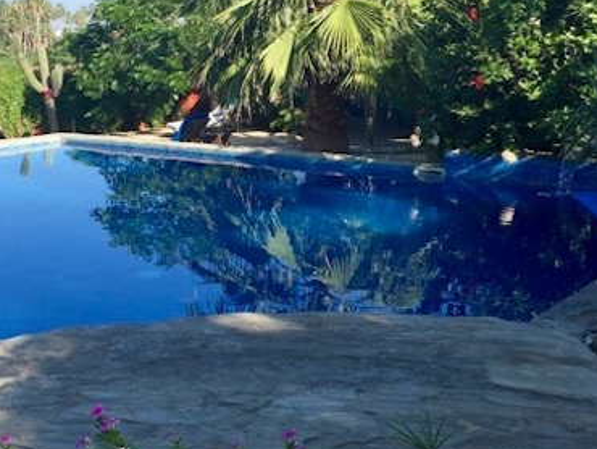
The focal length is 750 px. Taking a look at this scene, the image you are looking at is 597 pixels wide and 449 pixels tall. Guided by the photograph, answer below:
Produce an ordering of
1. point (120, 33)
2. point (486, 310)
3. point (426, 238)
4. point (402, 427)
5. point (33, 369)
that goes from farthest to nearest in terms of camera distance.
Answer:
point (120, 33)
point (426, 238)
point (486, 310)
point (33, 369)
point (402, 427)

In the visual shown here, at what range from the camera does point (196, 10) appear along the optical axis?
16.5 metres

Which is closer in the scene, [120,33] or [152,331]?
[152,331]

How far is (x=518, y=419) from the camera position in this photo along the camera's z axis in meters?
2.95

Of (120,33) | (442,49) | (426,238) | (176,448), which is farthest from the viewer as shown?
(120,33)

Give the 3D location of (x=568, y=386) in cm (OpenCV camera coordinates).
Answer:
(111, 67, 321)

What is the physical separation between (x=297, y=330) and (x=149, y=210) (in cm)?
767

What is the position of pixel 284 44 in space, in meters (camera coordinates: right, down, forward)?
(-0.22, -2.85, 11.87)

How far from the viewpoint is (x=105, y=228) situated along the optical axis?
33.8 ft

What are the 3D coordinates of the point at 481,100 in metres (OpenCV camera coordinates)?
(2.75, -1.87, 11.58)

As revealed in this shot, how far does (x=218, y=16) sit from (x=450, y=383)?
9.84 metres

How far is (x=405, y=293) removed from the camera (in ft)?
24.1

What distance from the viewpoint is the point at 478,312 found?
22.2 feet

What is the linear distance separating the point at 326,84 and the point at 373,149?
76.5 inches

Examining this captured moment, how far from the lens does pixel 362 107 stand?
16.7 m

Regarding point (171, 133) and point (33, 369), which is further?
point (171, 133)

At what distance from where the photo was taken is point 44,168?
14.8 meters

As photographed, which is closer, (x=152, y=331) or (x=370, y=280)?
(x=152, y=331)

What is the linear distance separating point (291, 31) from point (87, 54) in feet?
24.9

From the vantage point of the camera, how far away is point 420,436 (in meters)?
2.80

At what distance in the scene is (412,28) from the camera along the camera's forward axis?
40.4ft

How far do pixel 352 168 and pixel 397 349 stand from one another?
935 centimetres

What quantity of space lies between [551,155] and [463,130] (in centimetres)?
135
